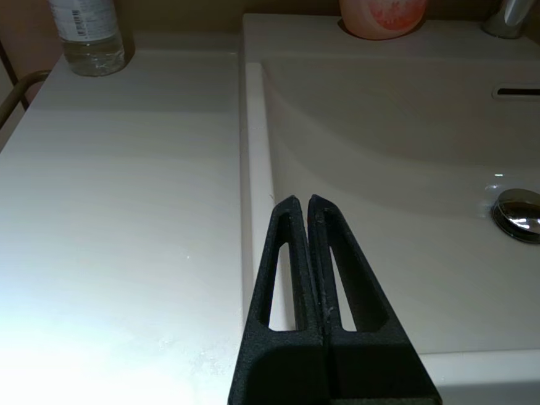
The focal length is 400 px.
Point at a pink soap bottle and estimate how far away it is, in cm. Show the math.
Position in the image: (379, 19)
Edge pixels: (343, 20), (420, 20)
Span in the image = 420 - 343 = 77 px
Real span ~ 8.6 cm
Depth = focal length * real span / span in the image = 400 * 8.6 / 77 = 44.7 cm
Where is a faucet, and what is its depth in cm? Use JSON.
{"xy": [502, 25], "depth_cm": 45.9}
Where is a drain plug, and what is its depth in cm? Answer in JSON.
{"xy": [527, 215], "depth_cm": 42.8}
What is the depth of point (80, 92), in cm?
45.3
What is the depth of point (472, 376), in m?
0.19
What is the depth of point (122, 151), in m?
0.39
